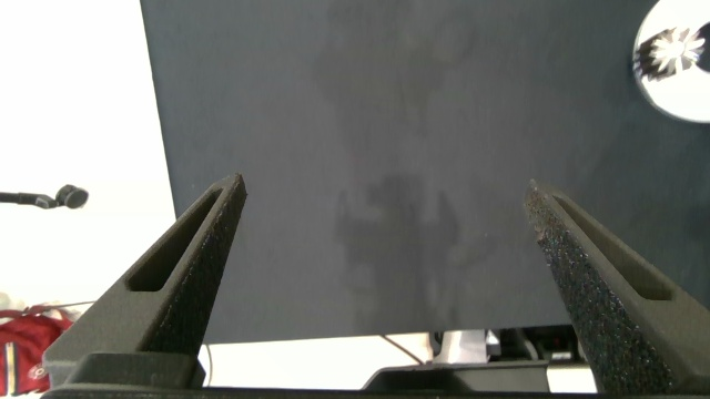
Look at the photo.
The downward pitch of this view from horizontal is 82 deg.
